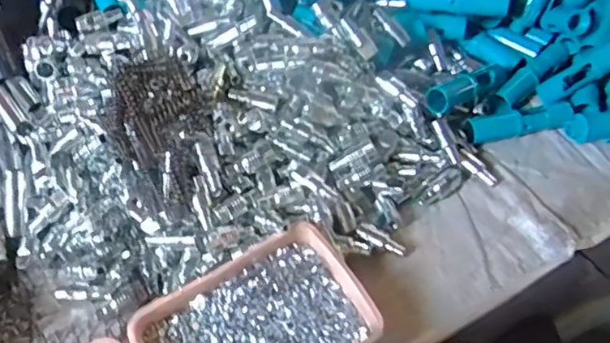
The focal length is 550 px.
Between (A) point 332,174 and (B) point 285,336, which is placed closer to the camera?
(B) point 285,336

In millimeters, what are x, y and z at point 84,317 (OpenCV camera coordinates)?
(-213, 141, 520)

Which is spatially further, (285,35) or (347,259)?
(285,35)

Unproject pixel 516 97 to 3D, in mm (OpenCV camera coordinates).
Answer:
(270, -94, 718)

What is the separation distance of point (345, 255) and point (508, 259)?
167 mm

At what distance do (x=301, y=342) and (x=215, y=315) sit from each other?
0.280ft

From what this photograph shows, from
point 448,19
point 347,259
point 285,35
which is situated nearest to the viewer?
point 347,259

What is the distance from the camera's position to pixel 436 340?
52.6 centimetres

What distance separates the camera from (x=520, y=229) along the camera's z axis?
22.94 inches

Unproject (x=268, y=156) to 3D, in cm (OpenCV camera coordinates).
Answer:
(-3.9, -1.5, 57.7)

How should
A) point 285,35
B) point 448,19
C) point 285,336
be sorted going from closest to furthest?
point 285,336, point 285,35, point 448,19

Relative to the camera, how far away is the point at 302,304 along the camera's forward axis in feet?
1.707

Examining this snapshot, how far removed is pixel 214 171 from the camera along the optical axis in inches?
21.52

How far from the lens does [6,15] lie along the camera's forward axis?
0.689 meters

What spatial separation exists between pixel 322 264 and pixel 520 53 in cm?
38.7

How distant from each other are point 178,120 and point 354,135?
18.6cm

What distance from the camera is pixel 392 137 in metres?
0.607

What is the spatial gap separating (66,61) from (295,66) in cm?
26.7

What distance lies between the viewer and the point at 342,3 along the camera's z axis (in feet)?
2.173

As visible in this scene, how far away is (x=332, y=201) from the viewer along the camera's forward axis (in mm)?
571

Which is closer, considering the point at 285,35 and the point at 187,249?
the point at 187,249

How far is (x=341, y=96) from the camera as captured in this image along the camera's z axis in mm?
614

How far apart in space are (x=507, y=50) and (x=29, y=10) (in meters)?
0.603
